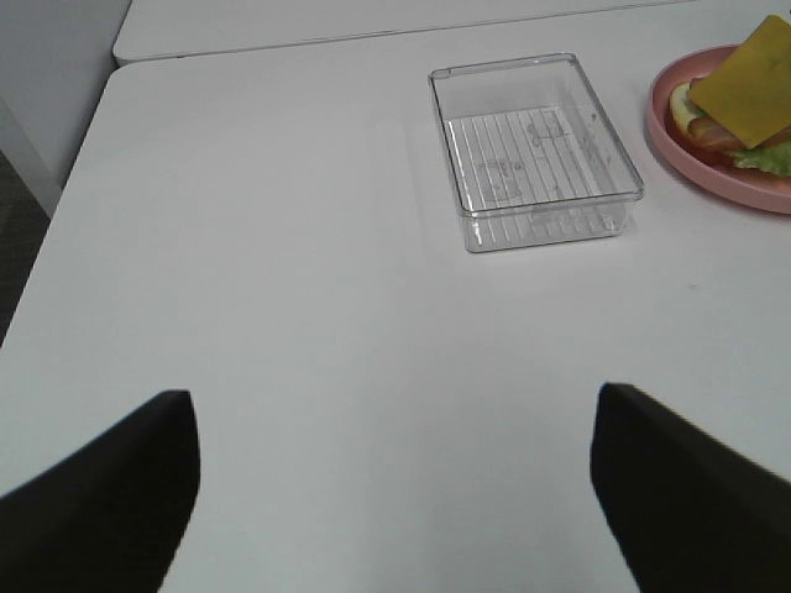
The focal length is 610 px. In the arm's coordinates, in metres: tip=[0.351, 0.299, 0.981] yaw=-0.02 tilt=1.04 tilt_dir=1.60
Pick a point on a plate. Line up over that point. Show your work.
Plate: at (745, 185)
Spot straight below the gripper: below the image
Gap right in the image ~ 0.255 m
Gap up in the image ~ 0.290 m
Image right, in the arm's axes = (cos(yaw), sin(yaw)) = (cos(-0.02), sin(-0.02)) = (1.000, -0.020)
Image up, in the arm's axes = (-sin(yaw), cos(yaw)) = (0.020, 1.000)
Move = gap right * image right + gap up * image up = 0.255 * (1.000, -0.020) + 0.290 * (0.020, 1.000) = (0.261, 0.285) m
Target = tip + move = (0.351, 0.299) + (0.261, 0.285) = (0.612, 0.584) m
Length of the move = sqrt(0.261**2 + 0.285**2) = 0.386 m
Lined up already (within 0.02 m)? 0.386 >= 0.02, so no
